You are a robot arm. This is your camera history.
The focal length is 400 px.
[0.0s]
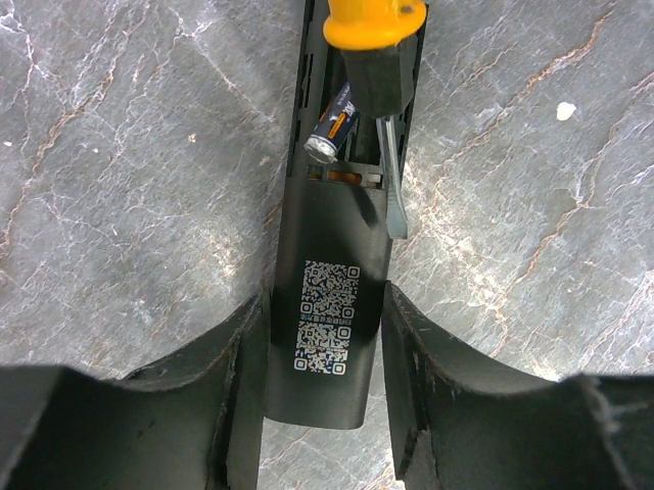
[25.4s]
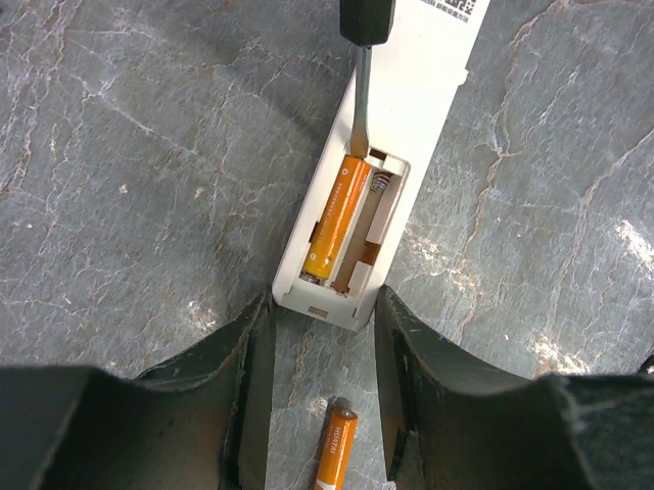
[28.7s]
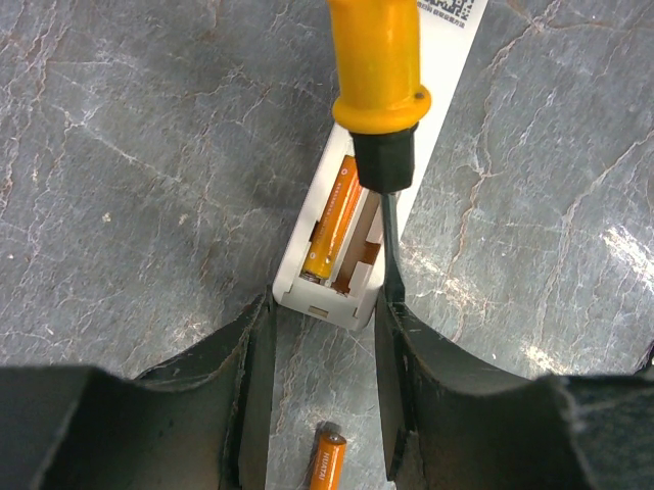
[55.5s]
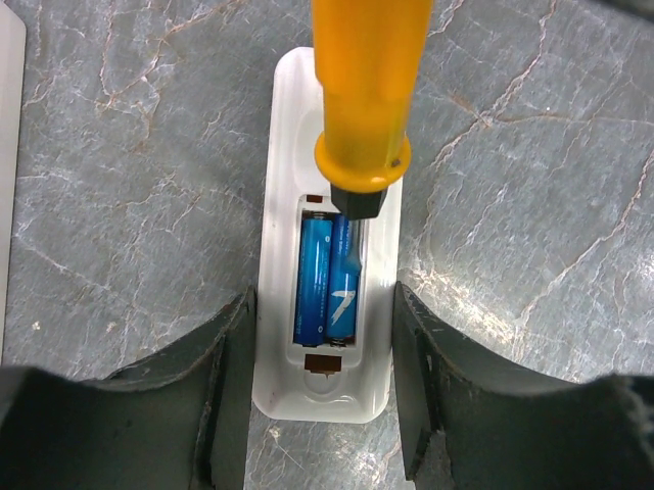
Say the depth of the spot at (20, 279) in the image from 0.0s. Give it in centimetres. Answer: Roughly 14.5 centimeters from the viewpoint.
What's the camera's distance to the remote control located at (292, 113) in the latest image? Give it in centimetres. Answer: I'd estimate 13.5 centimeters.
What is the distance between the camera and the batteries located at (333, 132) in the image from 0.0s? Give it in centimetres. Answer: It's 11.3 centimeters away.
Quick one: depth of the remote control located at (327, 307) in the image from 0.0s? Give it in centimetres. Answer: 13.7 centimeters.
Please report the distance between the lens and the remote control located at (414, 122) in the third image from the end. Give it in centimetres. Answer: It's about 13.7 centimeters away.
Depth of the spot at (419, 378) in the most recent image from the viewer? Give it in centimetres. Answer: The depth is 9.3 centimeters.
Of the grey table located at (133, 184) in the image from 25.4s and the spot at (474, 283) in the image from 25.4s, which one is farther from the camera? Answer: The more distant is the spot at (474, 283) in the image from 25.4s.
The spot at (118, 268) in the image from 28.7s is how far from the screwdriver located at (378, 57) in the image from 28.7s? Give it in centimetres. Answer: I'd say 12.0 centimeters.
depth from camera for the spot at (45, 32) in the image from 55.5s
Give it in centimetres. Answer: The camera is 14.9 centimeters from the spot at (45, 32) in the image from 55.5s.
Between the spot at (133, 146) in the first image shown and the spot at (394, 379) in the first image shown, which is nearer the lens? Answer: That's the spot at (394, 379) in the first image shown.
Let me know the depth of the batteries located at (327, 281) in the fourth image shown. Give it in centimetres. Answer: Its depth is about 13.6 centimeters.
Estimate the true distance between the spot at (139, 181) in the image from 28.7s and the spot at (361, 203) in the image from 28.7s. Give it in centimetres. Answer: Looks like 8.1 centimeters.
